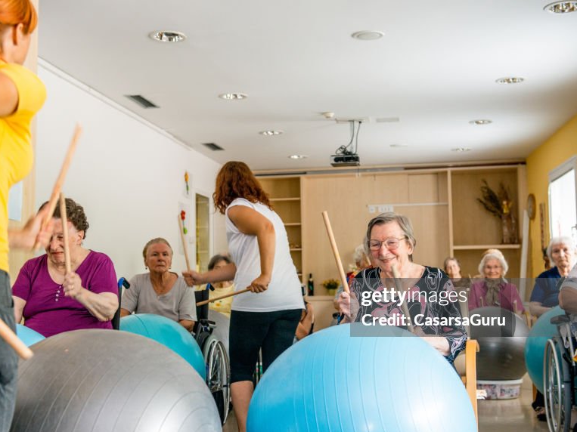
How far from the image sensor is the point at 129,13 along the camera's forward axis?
4480 millimetres

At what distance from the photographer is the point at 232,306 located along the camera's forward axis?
3330 millimetres

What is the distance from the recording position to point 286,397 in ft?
7.29

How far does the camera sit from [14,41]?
1312 millimetres

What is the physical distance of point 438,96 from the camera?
6540 mm

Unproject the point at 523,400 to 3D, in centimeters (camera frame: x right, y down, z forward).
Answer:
(174, 137, 540)

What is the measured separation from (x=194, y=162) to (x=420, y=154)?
2.97m

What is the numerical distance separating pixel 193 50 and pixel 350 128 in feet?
9.66

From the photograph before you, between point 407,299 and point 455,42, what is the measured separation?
2.90 meters

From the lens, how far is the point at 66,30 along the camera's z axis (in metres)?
4.77

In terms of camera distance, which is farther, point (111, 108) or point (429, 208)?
point (429, 208)

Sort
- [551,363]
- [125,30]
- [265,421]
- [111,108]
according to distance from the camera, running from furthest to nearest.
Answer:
1. [111,108]
2. [125,30]
3. [551,363]
4. [265,421]

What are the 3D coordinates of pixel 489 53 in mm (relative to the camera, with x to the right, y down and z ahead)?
(1480, -1199, 5375)

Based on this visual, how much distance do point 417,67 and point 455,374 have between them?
377cm

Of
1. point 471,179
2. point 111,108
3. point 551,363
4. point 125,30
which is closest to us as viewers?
point 551,363

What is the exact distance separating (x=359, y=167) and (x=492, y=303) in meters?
5.46

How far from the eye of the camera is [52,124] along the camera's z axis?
5425mm

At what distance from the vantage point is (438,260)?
34.7ft

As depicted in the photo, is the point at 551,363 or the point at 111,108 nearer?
the point at 551,363

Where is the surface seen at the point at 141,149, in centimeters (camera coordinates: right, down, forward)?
(-146, -66, 720)

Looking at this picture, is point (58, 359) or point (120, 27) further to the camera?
point (120, 27)

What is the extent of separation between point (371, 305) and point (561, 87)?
14.2 feet

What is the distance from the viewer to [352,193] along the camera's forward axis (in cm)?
1075
